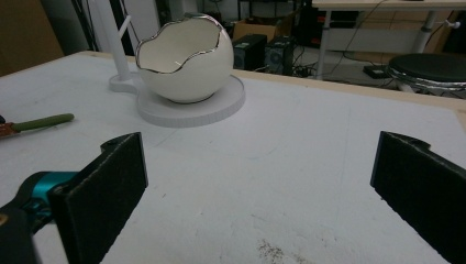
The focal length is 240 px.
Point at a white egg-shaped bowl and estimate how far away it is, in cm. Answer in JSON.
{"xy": [167, 56], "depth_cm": 36.9}
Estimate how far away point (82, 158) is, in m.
0.271
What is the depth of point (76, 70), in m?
0.513
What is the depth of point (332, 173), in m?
0.234
